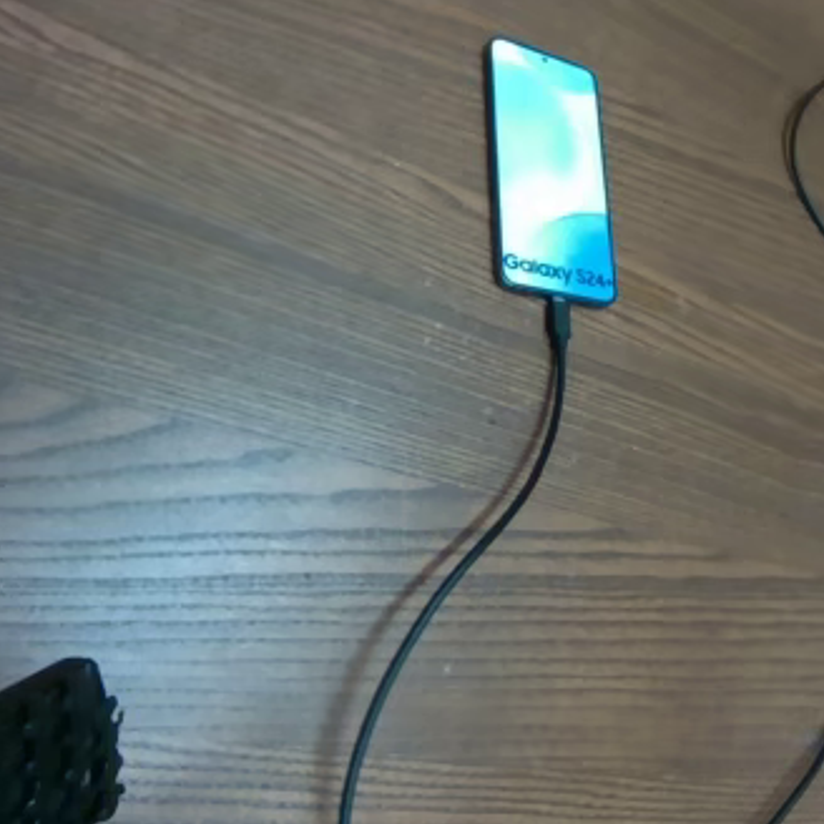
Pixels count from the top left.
(1) What's the along-axis gap between the gripper tips and the phone?
[a] 19.3 centimeters
[b] 39.7 centimeters
Solution: b
(2) Tell me the sideways offset of the phone relative to the end effector.
[a] left: 2.5 centimeters
[b] right: 2.5 centimeters
Solution: b
